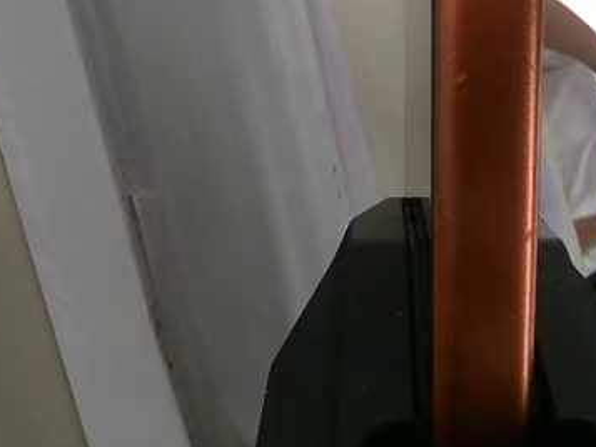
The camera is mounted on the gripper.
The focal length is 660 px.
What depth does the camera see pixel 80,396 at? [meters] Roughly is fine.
I'd say 0.11 m.

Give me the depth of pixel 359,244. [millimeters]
That's 76 mm.

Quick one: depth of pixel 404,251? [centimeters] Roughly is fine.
7 cm, roughly.

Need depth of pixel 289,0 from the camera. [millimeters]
That's 206 mm.

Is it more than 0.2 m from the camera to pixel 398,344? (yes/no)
no

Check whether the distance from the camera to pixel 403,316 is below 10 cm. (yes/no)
yes

